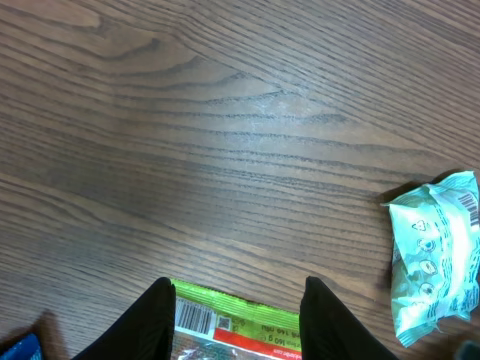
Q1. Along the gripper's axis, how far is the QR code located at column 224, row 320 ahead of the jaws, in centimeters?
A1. Counting only the direction the gripper points, the QR code located at column 224, row 320 is ahead of the jaw tips by 10.5 cm.

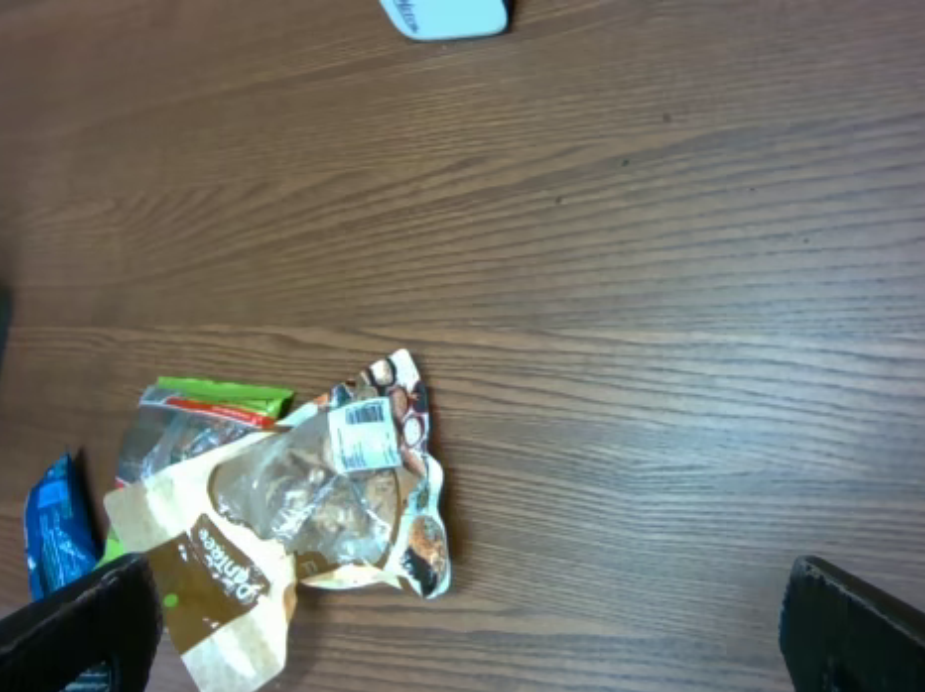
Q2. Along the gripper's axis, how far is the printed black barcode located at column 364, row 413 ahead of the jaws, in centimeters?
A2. Counting only the direction the gripper points, the printed black barcode located at column 364, row 413 is ahead of the jaw tips by 27.9 cm.

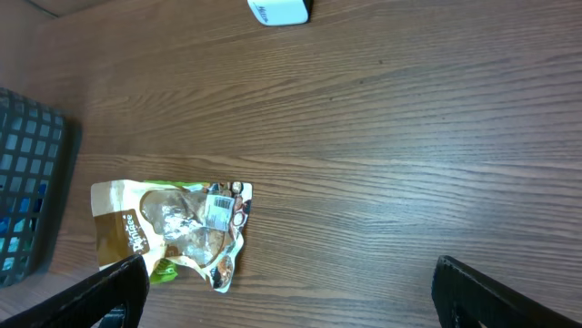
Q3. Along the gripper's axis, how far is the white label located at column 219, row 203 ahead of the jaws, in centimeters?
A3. Counting only the direction the gripper points, the white label located at column 219, row 203 is ahead of the jaw tips by 30.4 cm.

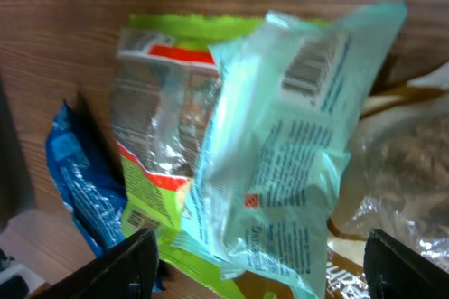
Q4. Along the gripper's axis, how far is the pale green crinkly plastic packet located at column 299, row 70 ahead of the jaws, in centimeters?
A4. Counting only the direction the gripper points, the pale green crinkly plastic packet located at column 299, row 70 is ahead of the jaw tips by 2.9 cm.

